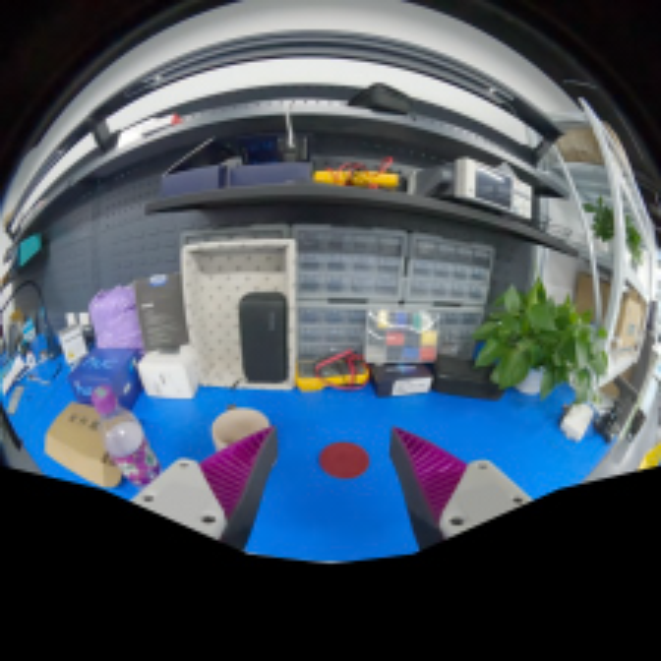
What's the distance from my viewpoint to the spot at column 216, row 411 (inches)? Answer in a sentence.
The spot at column 216, row 411 sits 20.1 inches from the camera.
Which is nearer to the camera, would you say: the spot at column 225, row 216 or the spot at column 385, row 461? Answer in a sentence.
Looking at the spot at column 225, row 216 and the spot at column 385, row 461, what sits nearer the lens is the spot at column 385, row 461.
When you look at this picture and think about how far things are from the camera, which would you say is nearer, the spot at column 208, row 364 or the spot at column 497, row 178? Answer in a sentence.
Of the two, the spot at column 208, row 364 and the spot at column 497, row 178, the one nearest the camera is the spot at column 497, row 178.
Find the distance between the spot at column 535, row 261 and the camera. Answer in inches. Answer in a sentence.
By my estimate, the spot at column 535, row 261 is 30.3 inches from the camera.
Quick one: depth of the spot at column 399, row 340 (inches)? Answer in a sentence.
Seen from the camera, the spot at column 399, row 340 lies at a depth of 24.8 inches.
